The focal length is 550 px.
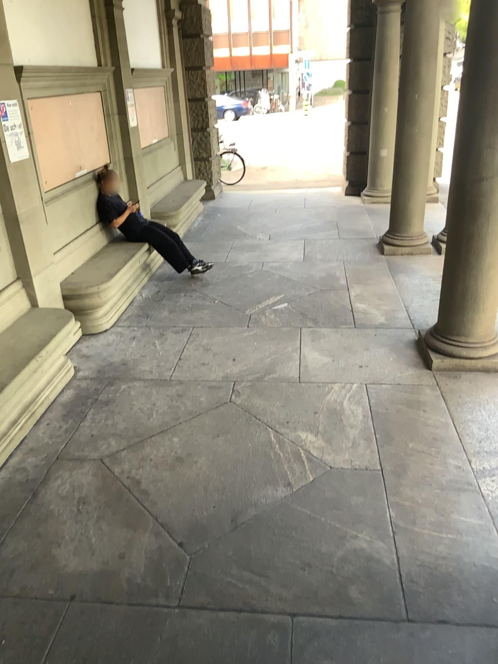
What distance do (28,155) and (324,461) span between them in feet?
10.2

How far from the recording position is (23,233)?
420 cm

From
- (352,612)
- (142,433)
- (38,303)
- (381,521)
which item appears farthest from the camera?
(38,303)

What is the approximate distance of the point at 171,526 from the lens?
2844 mm

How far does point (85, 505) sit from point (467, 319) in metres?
2.92

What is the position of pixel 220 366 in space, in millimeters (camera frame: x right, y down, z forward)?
(-221, 330, 4438)

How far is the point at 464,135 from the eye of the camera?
3721mm

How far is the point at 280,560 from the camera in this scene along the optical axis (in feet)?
8.61

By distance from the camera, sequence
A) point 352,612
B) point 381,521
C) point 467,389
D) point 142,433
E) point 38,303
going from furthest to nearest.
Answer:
point 38,303, point 467,389, point 142,433, point 381,521, point 352,612

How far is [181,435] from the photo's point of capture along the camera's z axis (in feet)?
11.7

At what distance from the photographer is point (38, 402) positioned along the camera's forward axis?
3.67 meters

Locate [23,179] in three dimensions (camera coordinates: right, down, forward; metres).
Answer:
(-1.68, -1.09, 4.13)

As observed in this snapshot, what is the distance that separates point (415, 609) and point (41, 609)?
162cm

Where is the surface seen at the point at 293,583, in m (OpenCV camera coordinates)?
(0.20, 1.17, 2.49)

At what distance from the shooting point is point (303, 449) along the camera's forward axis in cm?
341

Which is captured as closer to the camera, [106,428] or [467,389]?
[106,428]

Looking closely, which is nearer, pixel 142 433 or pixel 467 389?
pixel 142 433

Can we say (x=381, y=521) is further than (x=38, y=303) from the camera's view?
No

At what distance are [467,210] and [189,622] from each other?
3097 mm

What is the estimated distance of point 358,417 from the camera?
146 inches

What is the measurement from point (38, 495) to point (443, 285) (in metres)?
3.09

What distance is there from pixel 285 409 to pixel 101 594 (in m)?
1.74

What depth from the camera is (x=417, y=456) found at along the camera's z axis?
3293mm
